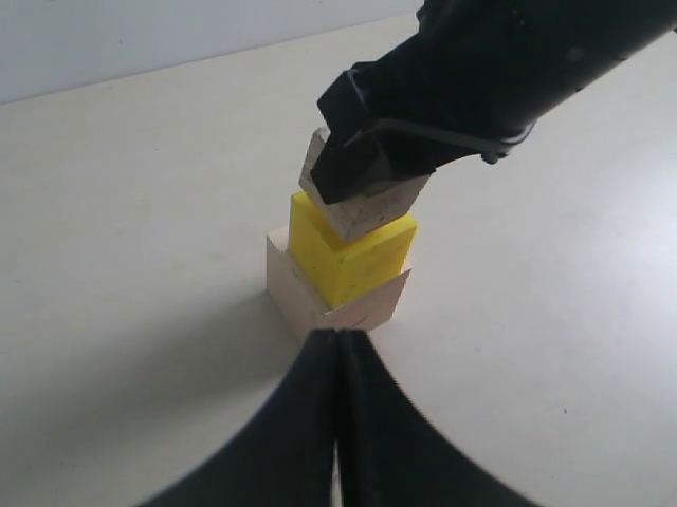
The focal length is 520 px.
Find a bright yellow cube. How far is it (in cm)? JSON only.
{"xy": [344, 269], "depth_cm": 31.9}
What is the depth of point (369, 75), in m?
0.23
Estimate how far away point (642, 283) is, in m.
0.50
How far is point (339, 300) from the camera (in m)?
0.35
